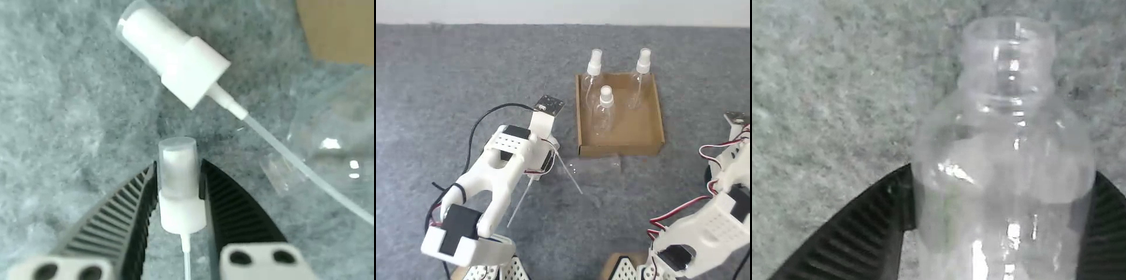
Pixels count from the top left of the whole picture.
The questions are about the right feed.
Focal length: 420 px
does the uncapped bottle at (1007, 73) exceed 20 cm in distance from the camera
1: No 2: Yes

1

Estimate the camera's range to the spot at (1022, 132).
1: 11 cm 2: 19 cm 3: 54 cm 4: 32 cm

1

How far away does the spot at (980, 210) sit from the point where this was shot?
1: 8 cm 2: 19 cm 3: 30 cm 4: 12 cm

4

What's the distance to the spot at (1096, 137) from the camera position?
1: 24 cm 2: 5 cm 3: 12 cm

3

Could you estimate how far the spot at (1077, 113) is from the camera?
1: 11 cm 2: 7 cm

1

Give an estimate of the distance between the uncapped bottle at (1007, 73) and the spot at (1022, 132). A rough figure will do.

2 cm.

